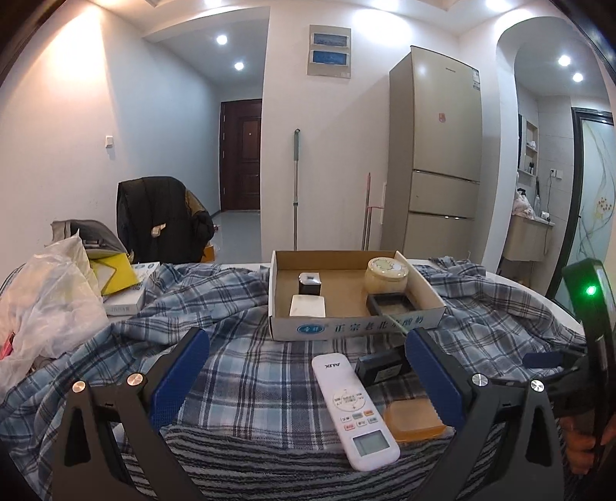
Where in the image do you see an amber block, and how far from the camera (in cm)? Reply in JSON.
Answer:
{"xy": [416, 422], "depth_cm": 15.3}

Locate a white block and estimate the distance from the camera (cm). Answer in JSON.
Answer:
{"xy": [308, 306], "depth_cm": 31.2}

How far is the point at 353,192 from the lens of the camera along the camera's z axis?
169.4 cm

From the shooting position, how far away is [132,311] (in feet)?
0.958

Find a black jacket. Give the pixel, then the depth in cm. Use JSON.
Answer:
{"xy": [162, 220], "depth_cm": 122.2}

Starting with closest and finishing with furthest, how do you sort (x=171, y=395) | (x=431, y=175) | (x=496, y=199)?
(x=171, y=395) → (x=431, y=175) → (x=496, y=199)

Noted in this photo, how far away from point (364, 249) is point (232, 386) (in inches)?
59.52

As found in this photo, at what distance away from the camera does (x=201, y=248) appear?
1.449 m

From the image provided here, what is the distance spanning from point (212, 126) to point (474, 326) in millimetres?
4395

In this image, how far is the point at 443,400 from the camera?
63mm

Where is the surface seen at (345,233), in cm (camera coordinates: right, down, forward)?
(29.1, -20.8, 180.4)

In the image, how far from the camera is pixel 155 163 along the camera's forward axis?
1985 millimetres

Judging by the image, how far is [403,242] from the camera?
1383 millimetres

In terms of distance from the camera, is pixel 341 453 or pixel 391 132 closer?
pixel 341 453

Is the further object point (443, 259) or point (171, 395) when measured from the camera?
point (443, 259)

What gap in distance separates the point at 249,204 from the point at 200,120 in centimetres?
183.4

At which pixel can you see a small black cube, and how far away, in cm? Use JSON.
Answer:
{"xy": [310, 283], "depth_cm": 33.4}

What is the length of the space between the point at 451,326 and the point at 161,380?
36.8 cm

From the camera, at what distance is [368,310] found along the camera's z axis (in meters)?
0.340

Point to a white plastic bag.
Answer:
[46, 305]

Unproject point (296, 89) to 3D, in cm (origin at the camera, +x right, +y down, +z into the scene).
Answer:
(-8.1, -124.5, 139.8)

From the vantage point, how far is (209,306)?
1.027ft

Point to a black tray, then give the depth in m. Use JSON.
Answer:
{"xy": [391, 303], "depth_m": 0.347}
